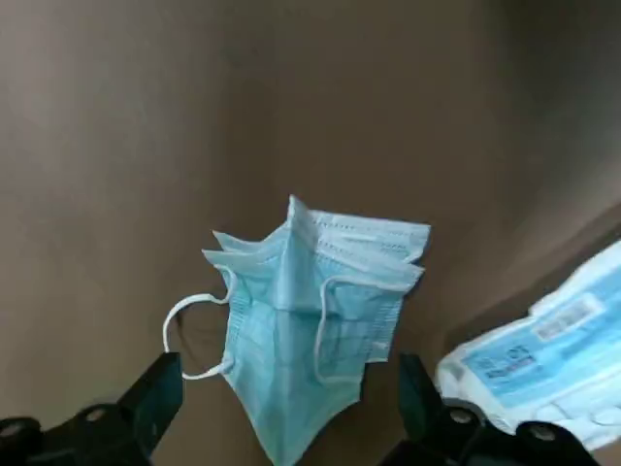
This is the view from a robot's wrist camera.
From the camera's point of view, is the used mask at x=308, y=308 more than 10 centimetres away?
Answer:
Yes.
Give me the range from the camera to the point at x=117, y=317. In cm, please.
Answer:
Around 21.7 centimetres.
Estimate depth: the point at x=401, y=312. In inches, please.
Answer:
Around 8.2 inches.
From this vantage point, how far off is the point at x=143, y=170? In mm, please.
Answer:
Around 179 millimetres.
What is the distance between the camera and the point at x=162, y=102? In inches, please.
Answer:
Around 6.5 inches.
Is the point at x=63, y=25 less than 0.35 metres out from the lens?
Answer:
Yes.
